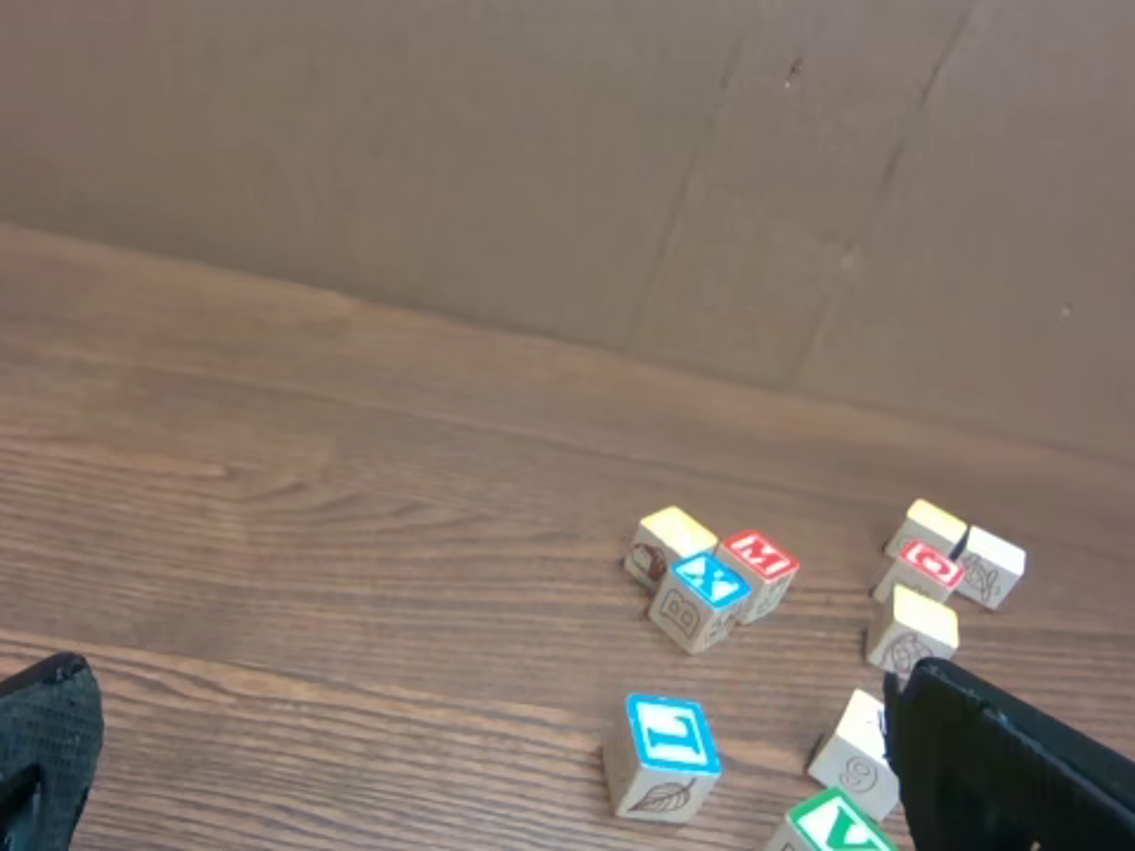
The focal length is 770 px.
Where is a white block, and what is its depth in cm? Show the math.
Location: (663, 767)
Opposite edges: (604, 758), (720, 758)
Apparent span = 720 - 604 = 116 px
True span ≈ 4.1 cm
Distance = focal length × true span / apparent span = 770 × 4.1 / 116 = 27.2 cm
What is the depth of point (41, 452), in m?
0.362
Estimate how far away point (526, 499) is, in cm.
42.4
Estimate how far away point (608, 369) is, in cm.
59.6
